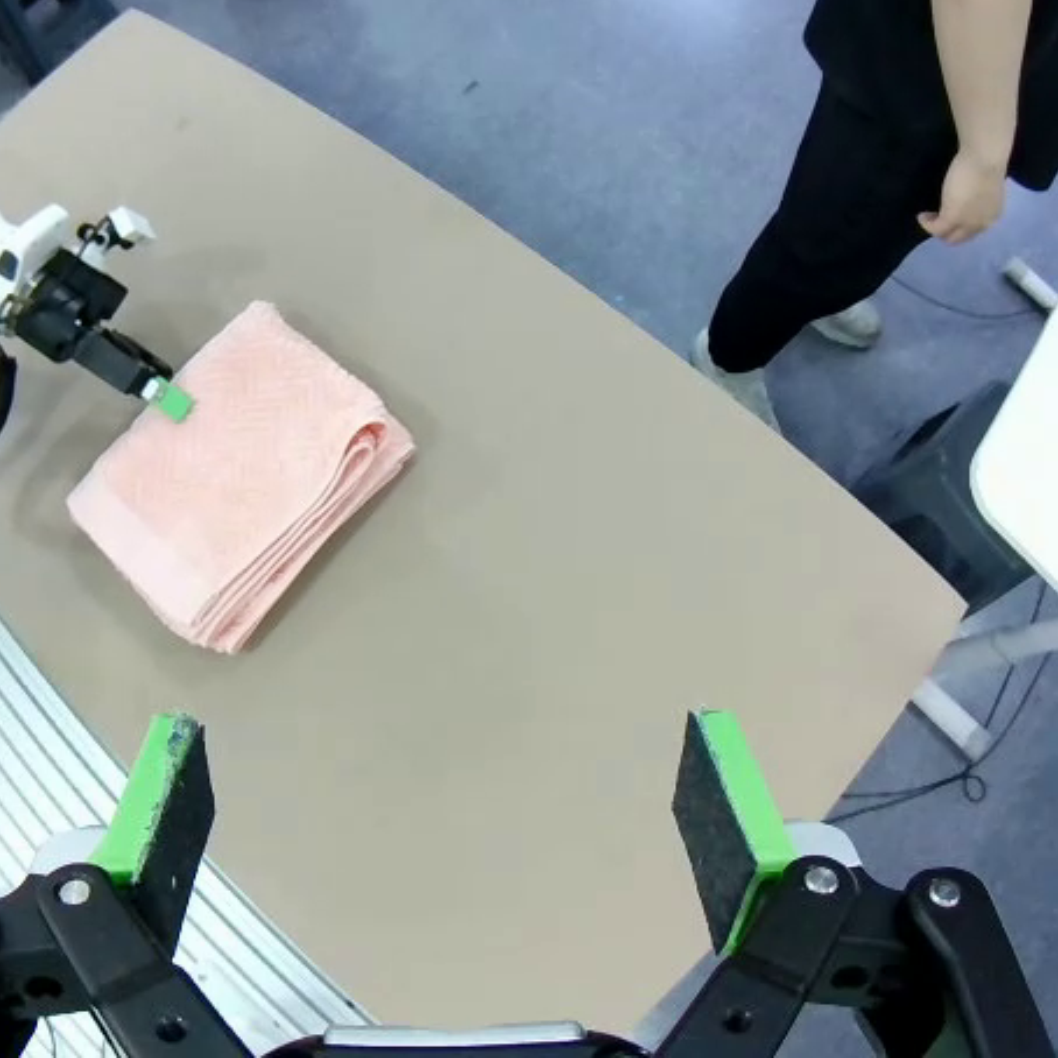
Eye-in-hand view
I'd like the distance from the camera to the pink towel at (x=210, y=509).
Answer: 68.1 centimetres
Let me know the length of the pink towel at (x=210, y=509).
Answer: 24.8 centimetres
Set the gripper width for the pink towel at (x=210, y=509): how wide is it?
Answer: 16.8 centimetres
